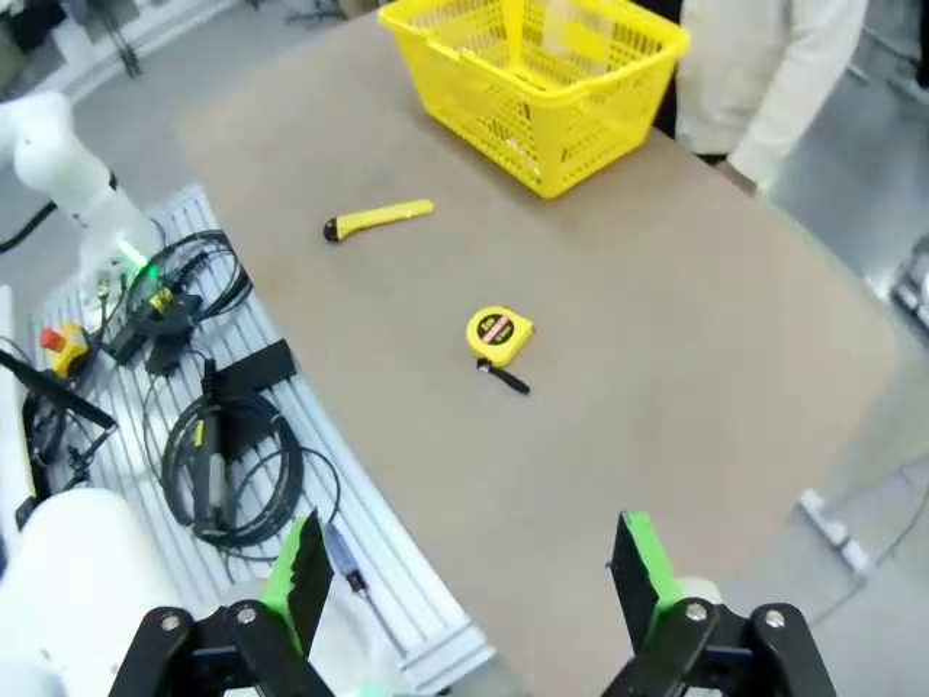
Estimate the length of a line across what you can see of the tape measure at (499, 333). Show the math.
True size ≈ 7.7 cm
Edges: (496, 377), (501, 306)
Size in the image = sqrt((501 - 496)^2 + (377 - 306)^2) = 71 px
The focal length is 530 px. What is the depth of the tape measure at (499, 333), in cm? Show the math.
Depth = focal length * true size / size in the image = 530 * 7.7 / 71 = 57.5 cm
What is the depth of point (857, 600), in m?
1.11
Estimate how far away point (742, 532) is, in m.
0.44
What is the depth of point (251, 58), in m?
2.71
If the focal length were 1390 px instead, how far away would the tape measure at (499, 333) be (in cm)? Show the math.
Depth = focal length * true size / size in the image = 1390 * 7.7 / 71 = 150.7 cm
